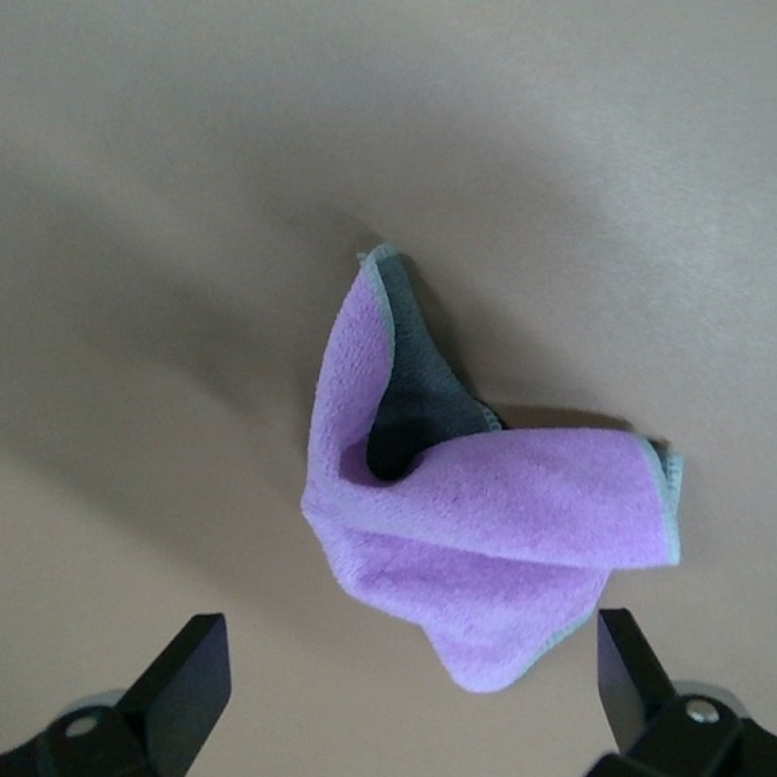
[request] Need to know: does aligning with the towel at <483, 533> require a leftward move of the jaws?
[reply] no
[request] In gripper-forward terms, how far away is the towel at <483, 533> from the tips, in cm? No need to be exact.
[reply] 5
